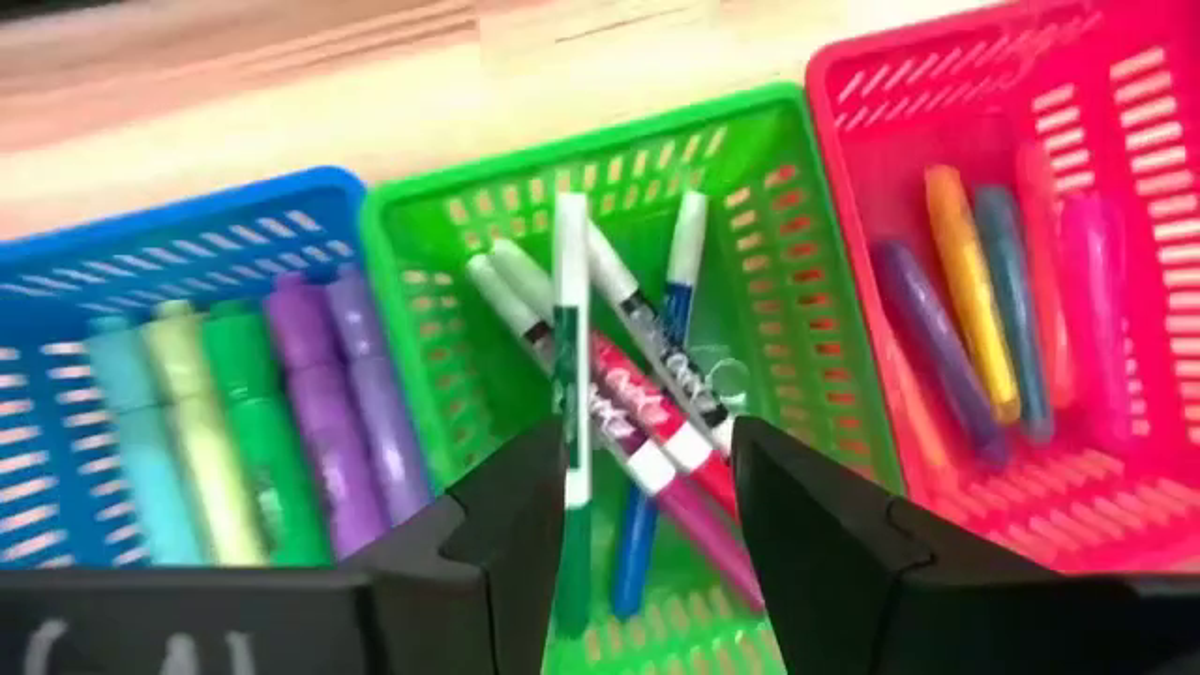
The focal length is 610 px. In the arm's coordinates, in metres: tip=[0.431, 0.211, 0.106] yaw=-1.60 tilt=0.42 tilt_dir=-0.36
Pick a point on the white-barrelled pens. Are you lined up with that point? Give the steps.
White-barrelled pens: pixel (619, 357)
Spot straight below the gripper: (606, 418)
Offset right in the image ≈ 0.004 m
Offset up in the image ≈ 0.017 m
Image right, in the arm's axes = (cos(yaw), sin(yaw)) = (cos(-1.60), sin(-1.60)) = (-0.029, -1.000)
Image up, in the arm's axes = (-sin(yaw), cos(yaw)) = (1.000, -0.029)
Move = offset right × image right + offset up × image up = 0.004 × (-0.029, -1.000) + 0.017 × (1.000, -0.029) = (0.017, -0.004) m
Target = tip + move = (0.431, 0.211) + (0.017, -0.004) = (0.448, 0.207) m
Length of the move = √(0.017² + (-0.004)²) = 0.017 m
Lined up (within 0.02 m)? 0.017 < 0.02, so yes
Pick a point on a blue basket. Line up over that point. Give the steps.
Blue basket: pixel (113, 244)
Spot straight below the gripper: (606, 418)
Offset right in the image ≈ -0.118 m
Offset up in the image ≈ 0.043 m
Image right, in the arm's axes = (cos(yaw), sin(yaw)) = (cos(-1.60), sin(-1.60)) = (-0.029, -1.000)
Image up, in the arm's axes = (-sin(yaw), cos(yaw)) = (1.000, -0.029)
Move = offset right × image right + offset up × image up = -0.118 × (-0.029, -1.000) + 0.043 × (1.000, -0.029) = (0.046, 0.117) m
Target = tip + move = (0.431, 0.211) + (0.046, 0.117) = (0.477, 0.328) m
Length of the move = √(0.046² + 0.117²) = 0.126 m
Lined up already (within 0.02 m)? 0.126 ≥ 0.02, so no
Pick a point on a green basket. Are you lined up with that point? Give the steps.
Green basket: pixel (600, 244)
Spot straight below the gripper: (606, 418)
Offset right in the image ≈ -0.003 m
Offset up in the image ≈ 0.049 m
Image right, in the arm's axes = (cos(yaw), sin(yaw)) = (cos(-1.60), sin(-1.60)) = (-0.029, -1.000)
Image up, in the arm's axes = (-sin(yaw), cos(yaw)) = (1.000, -0.029)
Move = offset right × image right + offset up × image up = -0.003 × (-0.029, -1.000) + 0.049 × (1.000, -0.029) = (0.049, 0.002) m
Target = tip + move = (0.431, 0.211) + (0.049, 0.002) = (0.480, 0.213) m
Length of the move = √(0.049² + 0.002²) = 0.049 m
Lined up (within 0.02 m)? 0.049 ≥ 0.02, so no
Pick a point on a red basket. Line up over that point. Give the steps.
Red basket: pixel (900, 113)
Spot straight below the gripper: (606, 418)
Offset right in the image ≈ 0.093 m
Offset up in the image ≈ 0.095 m
Image right, in the arm's axes = (cos(yaw), sin(yaw)) = (cos(-1.60), sin(-1.60)) = (-0.029, -1.000)
Image up, in the arm's axes = (-sin(yaw), cos(yaw)) = (1.000, -0.029)
Move = offset right × image right + offset up × image up = 0.093 × (-0.029, -1.000) + 0.095 × (1.000, -0.029) = (0.092, -0.096) m
Target = tip + move = (0.431, 0.211) + (0.092, -0.096) = (0.523, 0.115) m
Length of the move = √(0.092² + (-0.096)²) = 0.133 m
Lined up already (within 0.02 m)? 0.133 ≥ 0.02, so no
